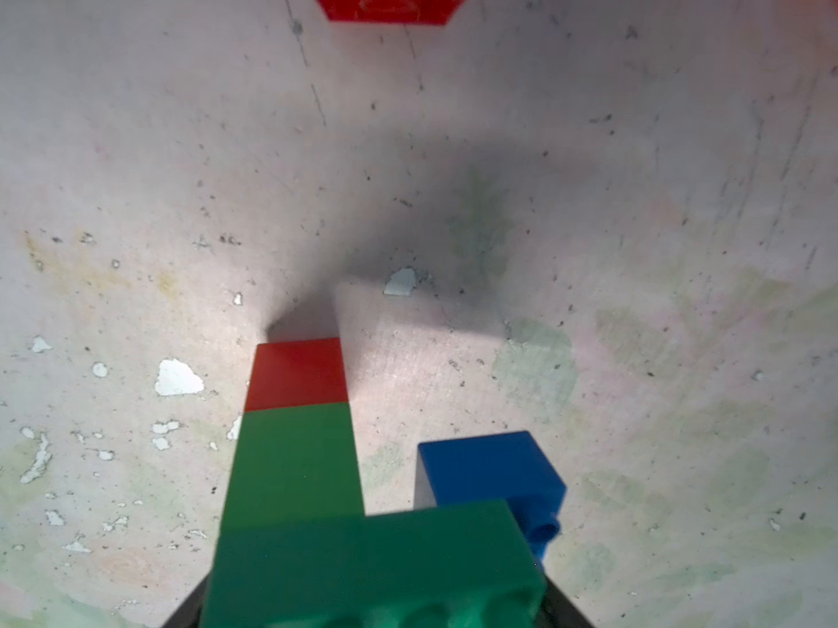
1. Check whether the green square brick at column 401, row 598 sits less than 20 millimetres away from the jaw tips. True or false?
false
